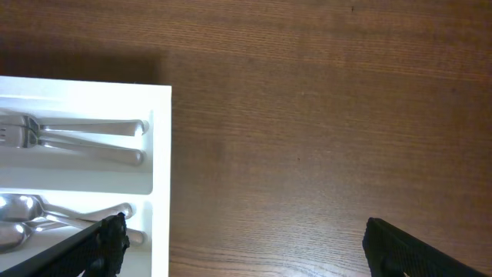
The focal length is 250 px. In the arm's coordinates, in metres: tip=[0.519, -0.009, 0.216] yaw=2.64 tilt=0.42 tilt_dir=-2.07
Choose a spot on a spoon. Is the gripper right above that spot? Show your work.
Spoon: pixel (21, 208)
Spot straight below the gripper: (244, 164)
Offset right in the image ≈ -0.271 m
Offset up in the image ≈ -0.053 m
Image right, in the arm's axes = (cos(yaw), sin(yaw)) = (cos(2.64), sin(2.64)) = (-0.877, 0.481)
Image up, in the arm's axes = (-sin(yaw), cos(yaw)) = (-0.481, -0.877)
Move = offset right * image right + offset up * image up = -0.271 * (-0.877, 0.481) + (-0.053) * (-0.481, -0.877) = (0.263, -0.084) m
Target = tip + move = (0.519, -0.009) + (0.263, -0.084) = (0.782, -0.093) m
Distance to move = sqrt(0.263^2 + (-0.084)^2) = 0.276 m
Lined up (within 0.02 m)? 0.276 >= 0.02, so no
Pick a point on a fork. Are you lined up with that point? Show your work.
Fork: pixel (18, 135)
Spot straight below the gripper: (244, 164)
Offset right in the image ≈ -0.273 m
Offset up in the image ≈ 0.035 m
Image right, in the arm's axes = (cos(yaw), sin(yaw)) = (cos(2.64), sin(2.64)) = (-0.877, 0.481)
Image up, in the arm's axes = (-sin(yaw), cos(yaw)) = (-0.481, -0.877)
Move = offset right * image right + offset up * image up = -0.273 * (-0.877, 0.481) + 0.035 * (-0.481, -0.877) = (0.223, -0.162) m
Target = tip + move = (0.519, -0.009) + (0.223, -0.162) = (0.742, -0.171) m
Distance to move = sqrt(0.223^2 + (-0.162)^2) = 0.276 m
Lined up (within 0.02 m)? 0.276 >= 0.02, so no
